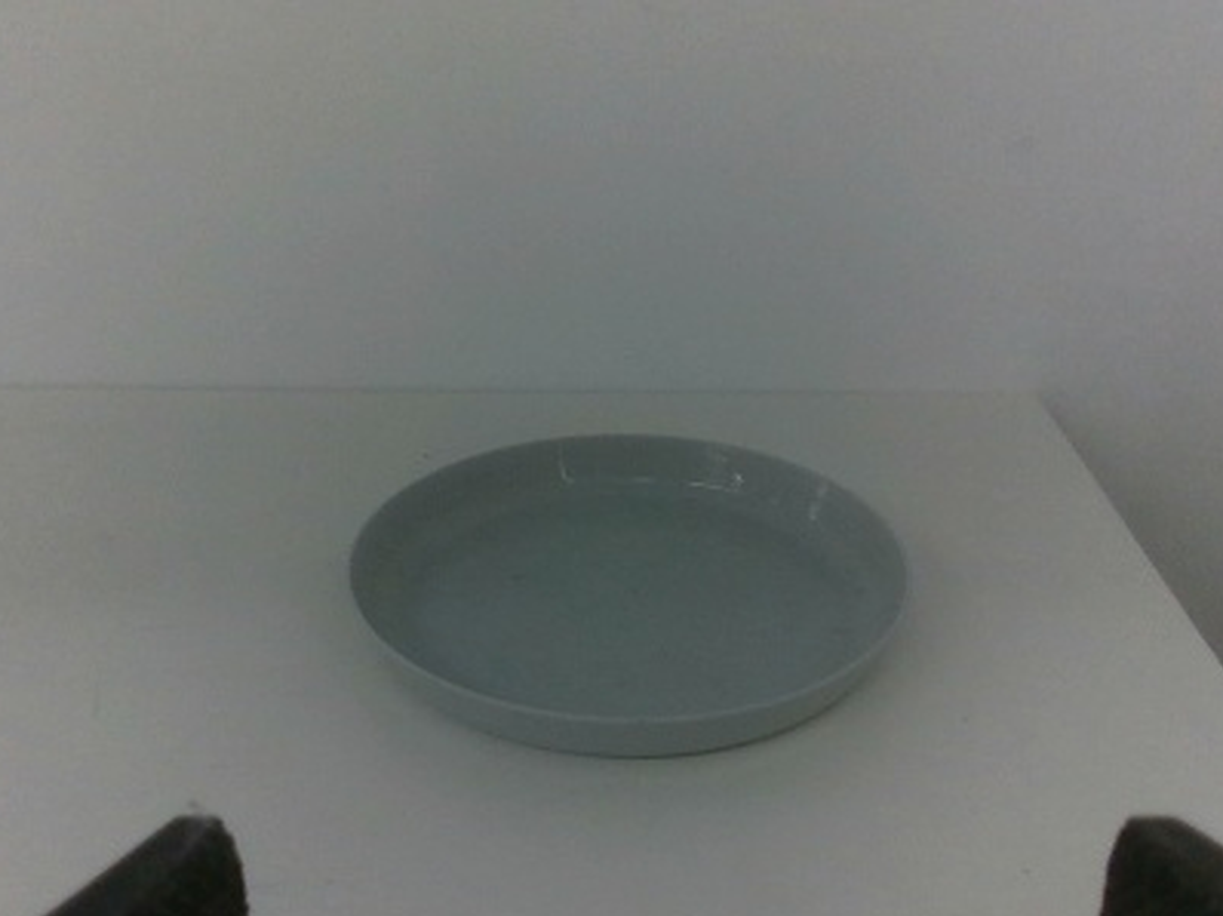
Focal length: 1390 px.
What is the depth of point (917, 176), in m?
0.61
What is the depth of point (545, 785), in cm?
39.7
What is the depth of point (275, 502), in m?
0.54
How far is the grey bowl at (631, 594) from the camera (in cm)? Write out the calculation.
Actual size ≈ 18.1 cm
Edges: (354, 596), (901, 596)
Size in the image = 901 − 354 = 547 px
Depth = focal length × actual size / size in the image = 1390 × 18.1 / 547 = 46.0 cm
